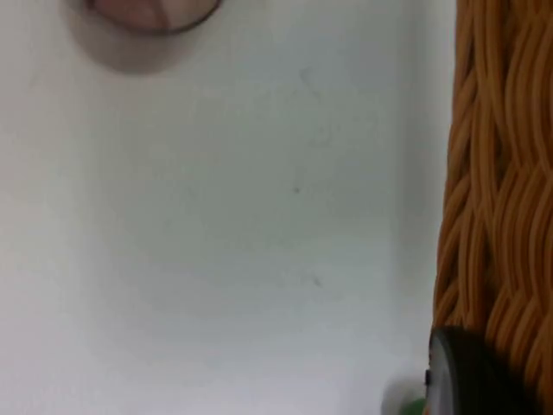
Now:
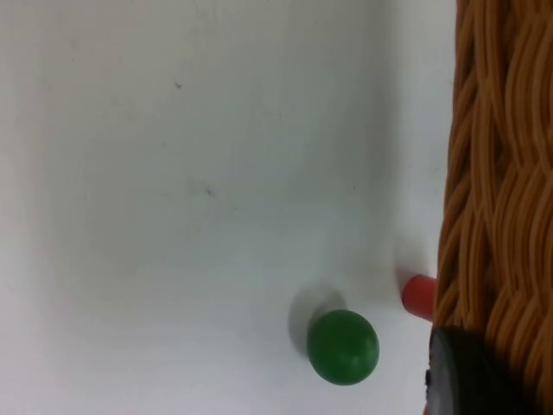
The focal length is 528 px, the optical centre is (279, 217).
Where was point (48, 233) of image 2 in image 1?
[183, 315]
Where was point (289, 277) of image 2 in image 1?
[383, 360]
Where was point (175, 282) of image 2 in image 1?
[283, 361]
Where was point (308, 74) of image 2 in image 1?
[406, 175]
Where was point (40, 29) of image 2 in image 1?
[189, 143]
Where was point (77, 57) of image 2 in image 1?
[216, 165]
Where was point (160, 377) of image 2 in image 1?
out of view
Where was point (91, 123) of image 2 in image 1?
[223, 220]
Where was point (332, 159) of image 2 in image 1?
[425, 251]
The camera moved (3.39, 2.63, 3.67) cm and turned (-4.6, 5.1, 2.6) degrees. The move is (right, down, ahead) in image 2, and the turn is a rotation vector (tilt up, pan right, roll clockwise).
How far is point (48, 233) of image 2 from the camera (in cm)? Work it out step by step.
Same point in image 1: (183, 315)
Lens distortion: small
Corrected for the turn = (183, 315) rotated by (4.6, -5.1, -2.6) degrees = (139, 279)
Parallax in x = 139 − 48 = 91 px
Pixels from centre = 139 − 279 = -140 px
Depth = (focal length × move right − pixels from centre × move ahead) / parallax = (528 × 3.39 − (-140) × 3.67) / 91 = (1789.92 − (-513.8)) / 91 = 2303.72 / 91 = 25.3 cm
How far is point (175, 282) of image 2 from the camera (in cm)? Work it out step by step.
Same point in image 1: (283, 361)
Lens distortion: small
Corrected for the turn = (283, 361) rotated by (4.6, -5.1, -2.6) degrees = (242, 317)
Parallax in x = 242 − 175 = 67 px
Pixels from centre = 242 − 279 = -37 px
Depth = (focal length × move right − pixels from centre × move ahead) / parallax = (528 × 3.39 − (-37) × 3.67) / 67 = (1789.92 − (-135.79)) / 67 = 1925.71 / 67 = 28.7 cm
